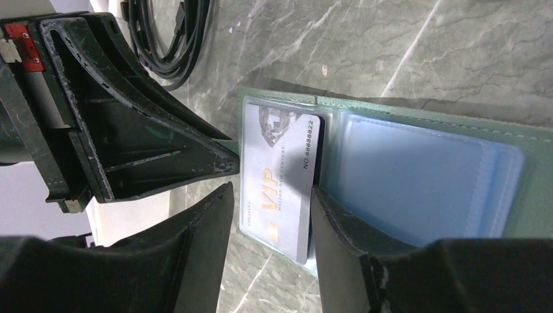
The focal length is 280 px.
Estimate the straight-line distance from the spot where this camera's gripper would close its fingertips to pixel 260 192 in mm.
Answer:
25

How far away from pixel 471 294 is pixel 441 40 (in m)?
0.098

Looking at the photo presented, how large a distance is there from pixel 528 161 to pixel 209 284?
11.3cm

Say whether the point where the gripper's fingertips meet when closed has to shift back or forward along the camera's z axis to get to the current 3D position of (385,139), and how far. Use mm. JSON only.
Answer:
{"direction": "back", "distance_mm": 31}

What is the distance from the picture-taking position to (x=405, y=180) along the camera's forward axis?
114mm

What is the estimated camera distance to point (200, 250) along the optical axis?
3.50 inches

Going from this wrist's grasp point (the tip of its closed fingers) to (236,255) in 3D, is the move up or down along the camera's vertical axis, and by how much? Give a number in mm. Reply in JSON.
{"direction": "down", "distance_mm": 66}

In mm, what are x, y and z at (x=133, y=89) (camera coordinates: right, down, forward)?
(-80, -36, 152)

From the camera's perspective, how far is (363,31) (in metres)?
0.123

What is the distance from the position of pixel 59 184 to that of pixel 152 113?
6.1cm

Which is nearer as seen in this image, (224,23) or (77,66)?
(77,66)

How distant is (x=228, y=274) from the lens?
257 millimetres

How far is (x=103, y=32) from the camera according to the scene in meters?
0.156

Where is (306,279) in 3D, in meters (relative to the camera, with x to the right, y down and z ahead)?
(0.015, 0.077, 0.175)

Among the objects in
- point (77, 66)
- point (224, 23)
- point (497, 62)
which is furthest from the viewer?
point (224, 23)

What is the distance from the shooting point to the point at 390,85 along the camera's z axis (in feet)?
0.385

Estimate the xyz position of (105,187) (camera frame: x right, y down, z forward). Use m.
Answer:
(-0.101, 0.019, 0.161)

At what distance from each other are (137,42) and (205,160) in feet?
0.670

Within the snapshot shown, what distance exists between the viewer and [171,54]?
0.277 metres

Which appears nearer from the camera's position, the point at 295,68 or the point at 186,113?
the point at 295,68

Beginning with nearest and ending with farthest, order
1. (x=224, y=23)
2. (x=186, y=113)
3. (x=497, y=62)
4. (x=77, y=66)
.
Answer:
1. (x=497, y=62)
2. (x=77, y=66)
3. (x=186, y=113)
4. (x=224, y=23)

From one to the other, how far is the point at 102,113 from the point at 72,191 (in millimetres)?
46

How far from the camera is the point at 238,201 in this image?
225mm

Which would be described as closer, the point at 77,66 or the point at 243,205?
the point at 77,66

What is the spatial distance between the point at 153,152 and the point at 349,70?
12.1 centimetres

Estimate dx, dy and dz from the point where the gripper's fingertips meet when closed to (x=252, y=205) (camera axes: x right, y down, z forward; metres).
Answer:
(-0.013, 0.014, 0.032)

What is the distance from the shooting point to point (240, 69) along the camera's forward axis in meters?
0.198
